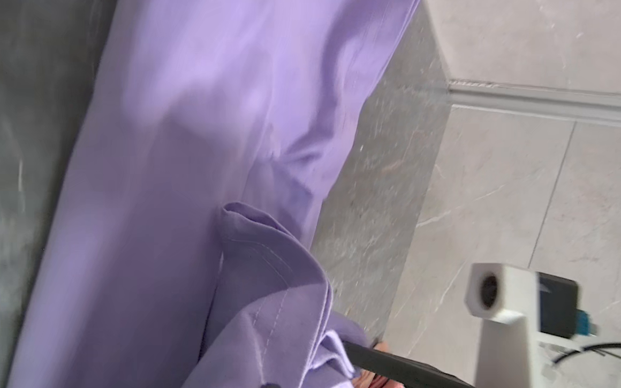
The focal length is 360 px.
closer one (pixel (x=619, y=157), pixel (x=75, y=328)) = pixel (x=75, y=328)
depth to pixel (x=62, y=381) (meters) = 0.124
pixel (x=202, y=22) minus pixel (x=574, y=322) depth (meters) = -0.072
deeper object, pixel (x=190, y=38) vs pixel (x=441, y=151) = pixel (x=441, y=151)
